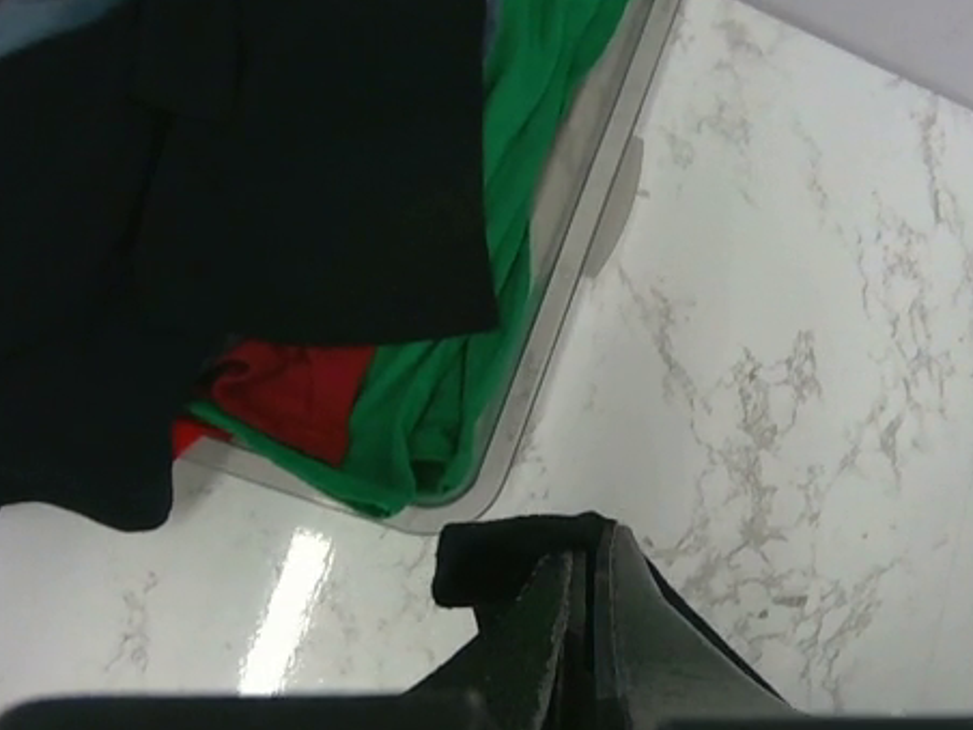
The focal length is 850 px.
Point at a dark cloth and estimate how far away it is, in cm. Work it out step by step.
Position in the image: (311, 50)
Opposite edges: (171, 131), (481, 131)
Size in the image = 481 - 171 = 310 px
Actual size ≈ 16.4 cm
Depth = focal length * actual size / size in the image = 850 * 16.4 / 310 = 45.0 cm
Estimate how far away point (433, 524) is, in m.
0.521
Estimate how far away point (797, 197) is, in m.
0.606
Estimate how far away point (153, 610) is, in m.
0.482
